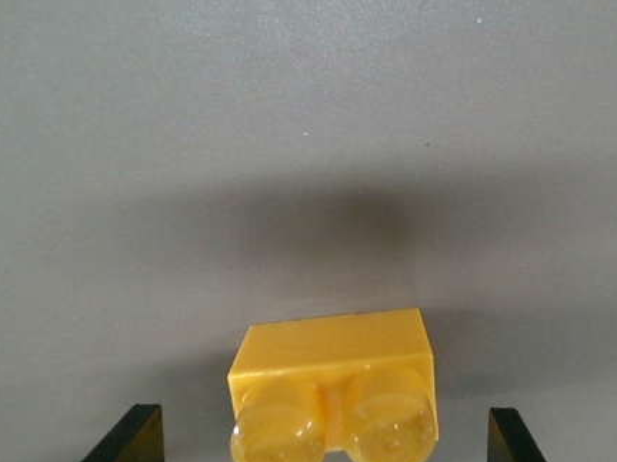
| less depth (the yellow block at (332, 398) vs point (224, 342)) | The yellow block at (332, 398) |
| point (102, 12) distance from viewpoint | 18.3 cm |
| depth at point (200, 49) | 18.3 cm |
